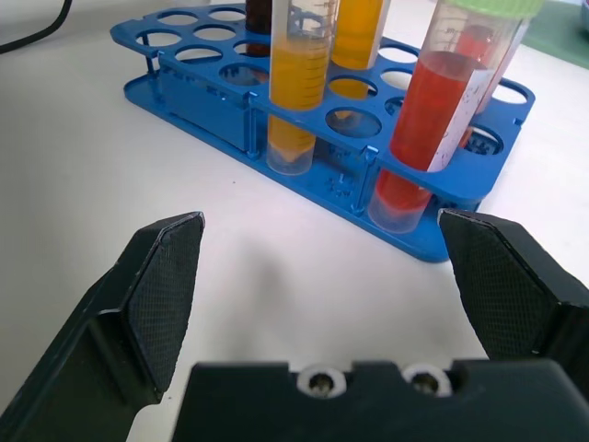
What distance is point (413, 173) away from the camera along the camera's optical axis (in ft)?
0.526

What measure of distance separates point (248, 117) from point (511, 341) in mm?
171

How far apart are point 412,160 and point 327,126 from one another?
1.84 inches

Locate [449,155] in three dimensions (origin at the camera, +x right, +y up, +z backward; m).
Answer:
(0.071, 0.029, -0.160)

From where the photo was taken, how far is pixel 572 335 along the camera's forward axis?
2.39 inches

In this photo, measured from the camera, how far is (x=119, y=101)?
257 millimetres

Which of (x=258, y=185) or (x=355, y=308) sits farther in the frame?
(x=258, y=185)

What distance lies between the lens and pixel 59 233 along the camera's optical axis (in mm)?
176

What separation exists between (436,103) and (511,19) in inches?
1.36

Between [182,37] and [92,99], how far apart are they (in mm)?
79

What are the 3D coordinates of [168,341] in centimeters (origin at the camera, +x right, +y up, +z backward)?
(-2.5, -2.5, -7.6)

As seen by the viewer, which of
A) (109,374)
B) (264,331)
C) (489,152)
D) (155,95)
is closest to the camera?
(109,374)

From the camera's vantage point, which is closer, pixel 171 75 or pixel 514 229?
pixel 514 229

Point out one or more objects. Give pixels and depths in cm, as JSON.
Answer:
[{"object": "tubes", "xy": [296, 83], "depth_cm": 18.0}, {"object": "rack", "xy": [304, 128], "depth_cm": 18.3}]

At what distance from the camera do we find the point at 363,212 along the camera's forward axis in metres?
0.197

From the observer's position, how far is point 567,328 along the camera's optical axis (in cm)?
6.1

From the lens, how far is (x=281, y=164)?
210 mm

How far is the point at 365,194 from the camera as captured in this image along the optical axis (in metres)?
0.189
